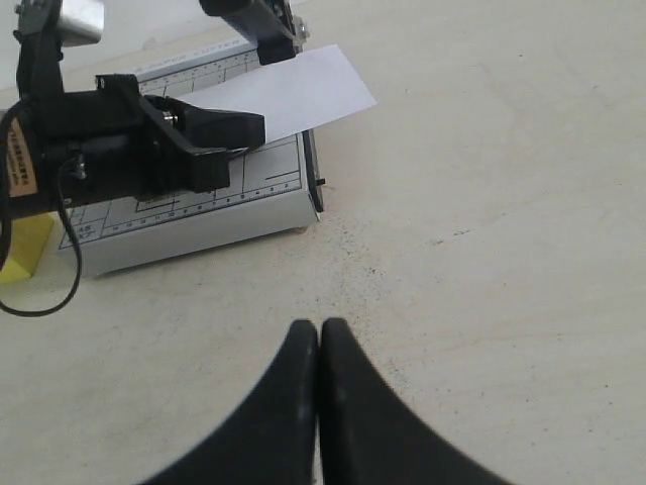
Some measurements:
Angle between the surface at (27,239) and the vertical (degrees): 0
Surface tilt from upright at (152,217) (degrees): 89
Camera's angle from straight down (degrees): 42
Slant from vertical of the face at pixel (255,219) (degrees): 1
